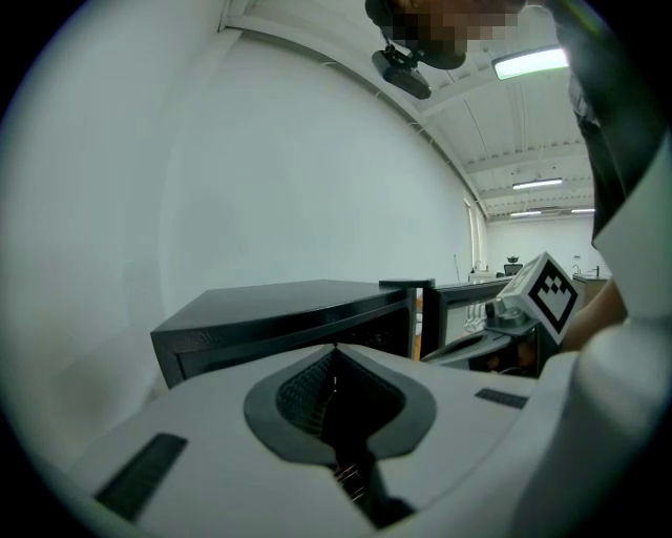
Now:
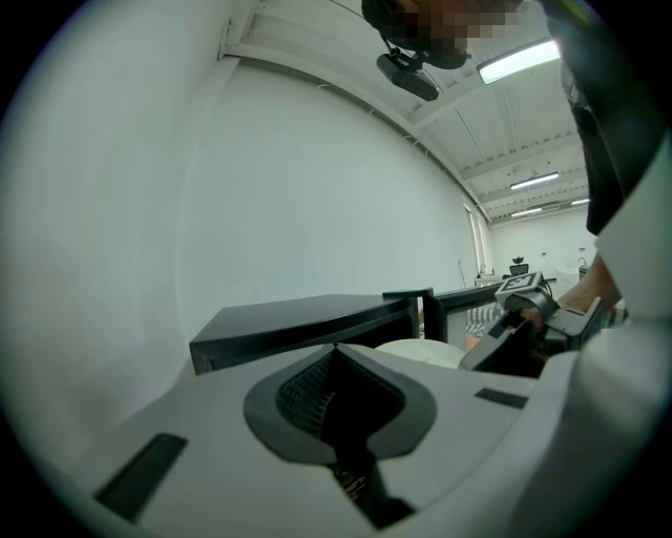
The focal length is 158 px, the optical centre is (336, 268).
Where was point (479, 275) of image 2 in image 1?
[473, 271]
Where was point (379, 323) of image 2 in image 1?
[376, 314]
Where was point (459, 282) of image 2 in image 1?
[453, 275]
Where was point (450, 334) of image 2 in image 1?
[449, 328]
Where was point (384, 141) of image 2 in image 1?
[389, 126]
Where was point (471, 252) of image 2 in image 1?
[467, 247]
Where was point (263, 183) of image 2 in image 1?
[257, 159]
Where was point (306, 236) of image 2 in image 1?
[300, 218]
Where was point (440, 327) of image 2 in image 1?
[440, 320]
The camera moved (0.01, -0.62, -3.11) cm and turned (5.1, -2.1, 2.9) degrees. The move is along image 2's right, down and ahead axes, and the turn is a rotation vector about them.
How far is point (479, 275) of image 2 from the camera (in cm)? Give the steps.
Match in image 1: (473, 271)
Lens distortion: too large to triangulate
Depth by eye ≈ 240.4 cm
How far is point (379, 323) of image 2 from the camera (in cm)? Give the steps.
Match in image 1: (376, 314)
Lens distortion: small
With the camera's turn undone = (376, 314) rotated by (-5.1, 2.1, -2.9) degrees = (386, 328)
Shift in x = 386 − 379 = 7 px, too small to triangulate
Depth by eye ≈ 24.3 cm
